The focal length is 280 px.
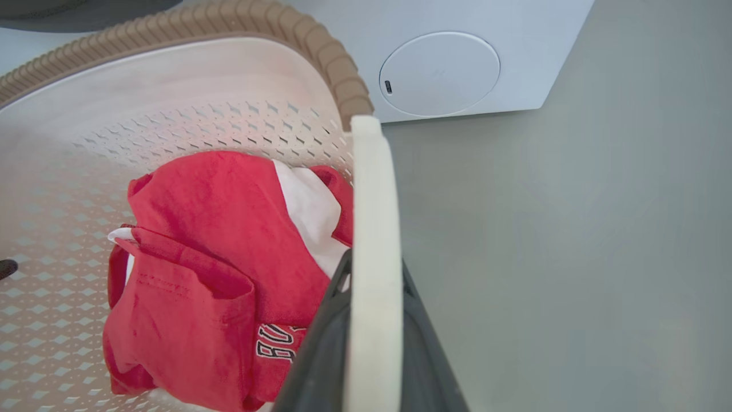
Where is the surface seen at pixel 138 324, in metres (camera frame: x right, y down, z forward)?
(-0.141, 0.074, 0.170)

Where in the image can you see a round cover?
(438,73)

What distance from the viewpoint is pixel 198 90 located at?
0.452ft

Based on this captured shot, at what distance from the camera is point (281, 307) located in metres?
0.169

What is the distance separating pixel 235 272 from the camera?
17.1cm

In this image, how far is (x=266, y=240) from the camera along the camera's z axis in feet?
0.563

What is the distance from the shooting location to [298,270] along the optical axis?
0.166m

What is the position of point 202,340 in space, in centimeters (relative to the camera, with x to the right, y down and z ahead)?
(-9.3, 7.8, 16.0)

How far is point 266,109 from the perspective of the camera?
0.146 m

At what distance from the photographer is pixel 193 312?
0.162 metres

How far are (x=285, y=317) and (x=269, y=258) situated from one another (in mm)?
37

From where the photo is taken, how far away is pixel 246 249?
17.6 centimetres
